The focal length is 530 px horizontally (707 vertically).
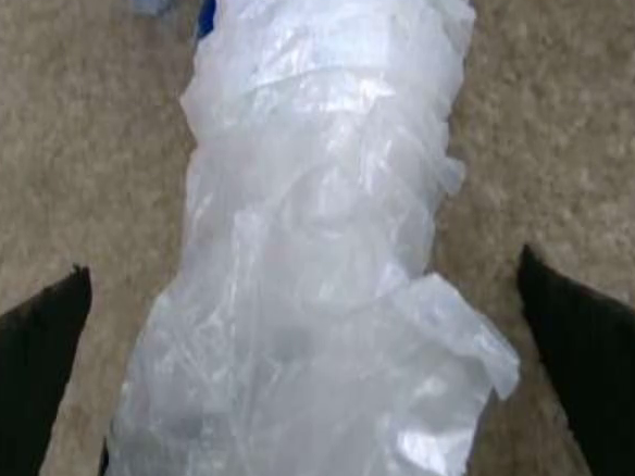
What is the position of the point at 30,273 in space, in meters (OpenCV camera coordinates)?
(-0.087, 0.008, 0.152)

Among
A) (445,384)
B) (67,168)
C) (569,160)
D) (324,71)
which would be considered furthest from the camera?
(67,168)

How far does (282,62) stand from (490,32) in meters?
0.081

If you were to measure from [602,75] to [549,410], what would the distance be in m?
0.063

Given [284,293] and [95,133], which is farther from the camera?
[95,133]

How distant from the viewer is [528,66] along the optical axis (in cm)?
14.1

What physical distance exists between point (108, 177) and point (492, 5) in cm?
11.1

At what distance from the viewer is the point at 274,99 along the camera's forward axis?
83 mm

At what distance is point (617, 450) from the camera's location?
96 mm

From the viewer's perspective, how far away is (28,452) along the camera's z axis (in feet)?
0.281

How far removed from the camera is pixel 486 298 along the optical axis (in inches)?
4.97

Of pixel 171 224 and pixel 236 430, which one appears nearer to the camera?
pixel 236 430

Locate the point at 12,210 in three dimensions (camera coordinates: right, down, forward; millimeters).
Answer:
(-96, -7, 159)

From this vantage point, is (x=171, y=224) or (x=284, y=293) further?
(x=171, y=224)

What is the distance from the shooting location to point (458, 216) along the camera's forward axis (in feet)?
0.438

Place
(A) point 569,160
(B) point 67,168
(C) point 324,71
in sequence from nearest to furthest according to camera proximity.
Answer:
(C) point 324,71 → (A) point 569,160 → (B) point 67,168

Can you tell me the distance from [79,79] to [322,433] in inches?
5.44

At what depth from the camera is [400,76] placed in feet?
0.268

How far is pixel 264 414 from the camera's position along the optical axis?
64 mm

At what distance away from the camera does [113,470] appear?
7.2 centimetres

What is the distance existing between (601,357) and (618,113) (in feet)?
0.174

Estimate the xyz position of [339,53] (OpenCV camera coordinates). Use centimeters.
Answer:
(0.3, -2.1, 8.2)

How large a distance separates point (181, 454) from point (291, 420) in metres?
0.016
